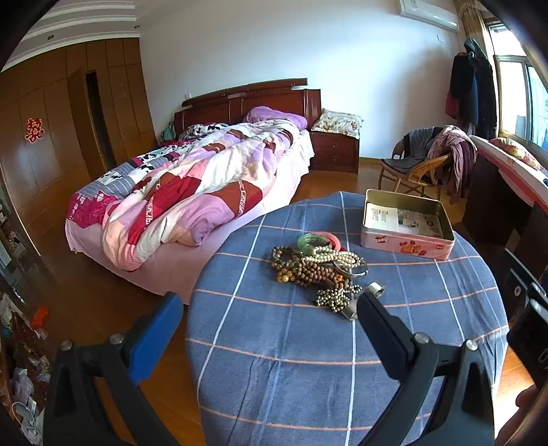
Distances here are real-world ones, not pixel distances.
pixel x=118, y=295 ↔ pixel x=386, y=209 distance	1.379 m
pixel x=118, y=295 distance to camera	0.998 m
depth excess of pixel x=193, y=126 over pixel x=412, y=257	1.791 m
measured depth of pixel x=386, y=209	0.437 m
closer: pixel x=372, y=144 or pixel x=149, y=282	Pixel x=149, y=282
